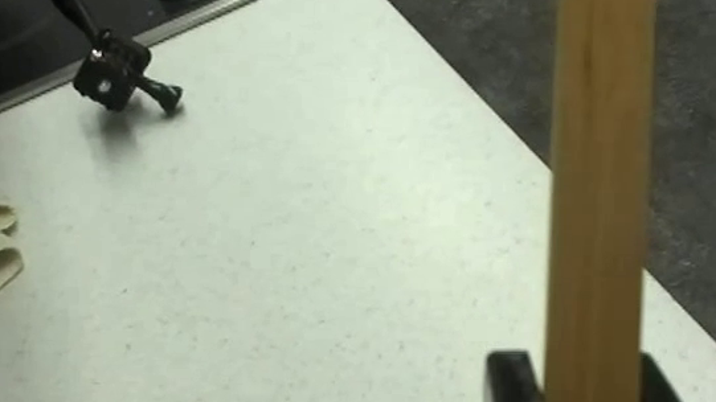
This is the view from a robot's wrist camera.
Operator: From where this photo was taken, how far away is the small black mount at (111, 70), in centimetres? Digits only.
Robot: 60.2
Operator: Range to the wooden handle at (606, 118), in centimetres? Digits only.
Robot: 14.2
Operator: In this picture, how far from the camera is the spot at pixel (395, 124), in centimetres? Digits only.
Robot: 55.0
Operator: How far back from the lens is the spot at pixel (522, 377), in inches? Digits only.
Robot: 6.0
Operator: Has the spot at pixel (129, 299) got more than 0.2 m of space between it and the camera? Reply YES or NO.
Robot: YES
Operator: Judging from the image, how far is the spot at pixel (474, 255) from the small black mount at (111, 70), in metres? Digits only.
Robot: 0.270
